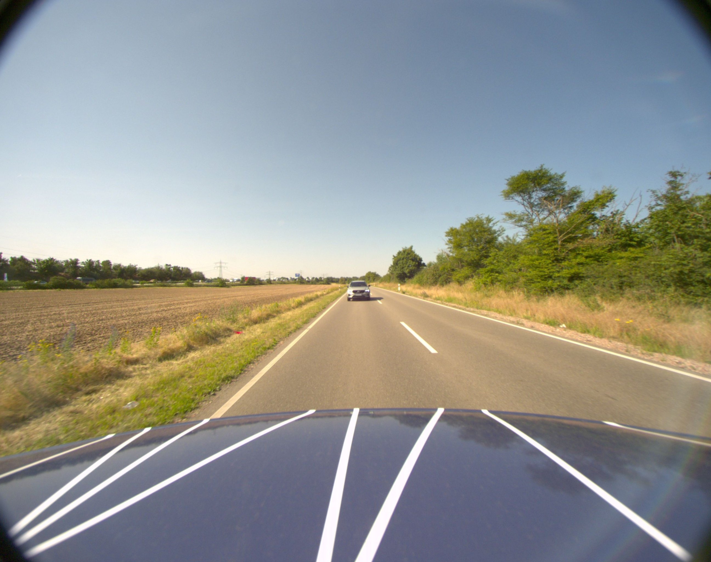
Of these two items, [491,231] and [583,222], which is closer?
[583,222]

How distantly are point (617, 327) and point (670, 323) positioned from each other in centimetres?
154

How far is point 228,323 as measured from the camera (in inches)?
379

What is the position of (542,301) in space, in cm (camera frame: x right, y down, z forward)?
(791, 78, 1065)

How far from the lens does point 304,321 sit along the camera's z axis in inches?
413

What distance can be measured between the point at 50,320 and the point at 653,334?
2460 cm

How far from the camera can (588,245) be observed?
10.1m

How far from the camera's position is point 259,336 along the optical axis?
26.3ft

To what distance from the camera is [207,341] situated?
6.97 meters

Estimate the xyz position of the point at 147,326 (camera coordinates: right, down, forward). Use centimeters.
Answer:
(-978, 196, 1164)

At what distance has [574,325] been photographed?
24.5 ft

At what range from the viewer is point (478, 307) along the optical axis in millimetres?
12811

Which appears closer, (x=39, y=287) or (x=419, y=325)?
(x=419, y=325)

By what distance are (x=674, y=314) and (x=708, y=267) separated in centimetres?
135

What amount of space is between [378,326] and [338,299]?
1471 cm

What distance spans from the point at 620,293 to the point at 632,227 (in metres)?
4.55

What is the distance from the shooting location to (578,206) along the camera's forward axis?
12076 millimetres

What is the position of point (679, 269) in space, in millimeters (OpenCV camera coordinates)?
(8996, -385, 6957)

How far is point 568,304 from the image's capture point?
34.0ft

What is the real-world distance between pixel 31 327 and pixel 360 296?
17.4 m

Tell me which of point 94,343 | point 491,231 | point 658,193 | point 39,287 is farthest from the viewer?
point 39,287

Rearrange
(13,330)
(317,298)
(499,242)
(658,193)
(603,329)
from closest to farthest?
(603,329), (658,193), (13,330), (499,242), (317,298)
